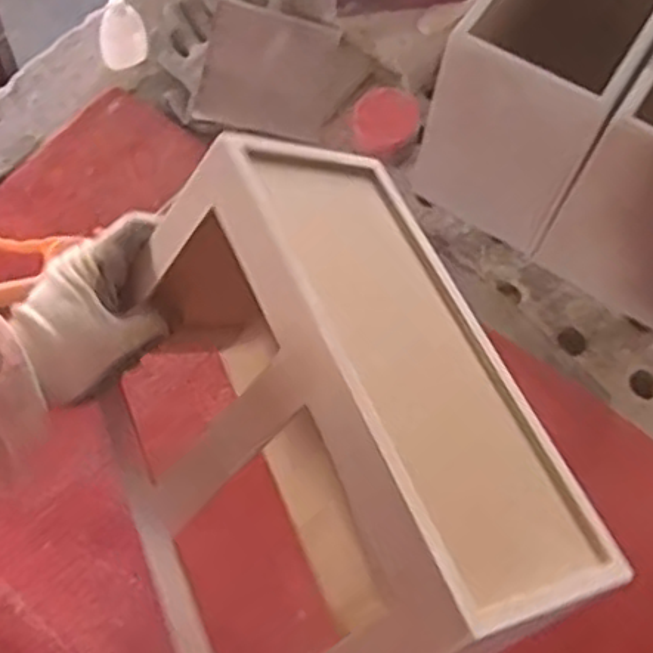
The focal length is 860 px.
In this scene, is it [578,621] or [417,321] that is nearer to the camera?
[417,321]

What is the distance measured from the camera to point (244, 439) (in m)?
0.433

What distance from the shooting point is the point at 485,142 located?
686 mm

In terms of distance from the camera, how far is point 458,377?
0.461 metres

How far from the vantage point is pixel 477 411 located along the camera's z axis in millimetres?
453

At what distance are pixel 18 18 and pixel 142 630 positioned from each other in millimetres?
1621

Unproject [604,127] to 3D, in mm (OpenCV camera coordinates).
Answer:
(193, -138, 601)

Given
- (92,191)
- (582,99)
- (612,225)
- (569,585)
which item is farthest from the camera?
(92,191)

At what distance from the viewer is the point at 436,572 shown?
1.174ft

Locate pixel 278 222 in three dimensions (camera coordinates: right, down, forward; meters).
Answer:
(-0.025, -0.054, 0.445)

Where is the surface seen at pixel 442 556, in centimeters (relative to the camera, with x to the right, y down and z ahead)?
(4.7, 9.3, 36.4)

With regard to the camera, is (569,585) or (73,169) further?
(73,169)

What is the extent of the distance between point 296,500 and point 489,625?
25.5 centimetres

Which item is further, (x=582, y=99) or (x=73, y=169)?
(x=73, y=169)

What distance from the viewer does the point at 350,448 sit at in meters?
0.393

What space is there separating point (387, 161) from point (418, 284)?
32.8 cm

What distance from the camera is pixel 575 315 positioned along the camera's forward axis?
2.473 ft

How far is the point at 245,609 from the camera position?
2.012 feet

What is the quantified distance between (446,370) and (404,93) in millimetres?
402

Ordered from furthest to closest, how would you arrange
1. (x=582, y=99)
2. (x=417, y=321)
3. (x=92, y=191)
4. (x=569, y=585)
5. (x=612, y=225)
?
(x=92, y=191)
(x=612, y=225)
(x=582, y=99)
(x=417, y=321)
(x=569, y=585)

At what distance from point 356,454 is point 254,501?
0.835 feet

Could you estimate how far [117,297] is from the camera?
512 millimetres
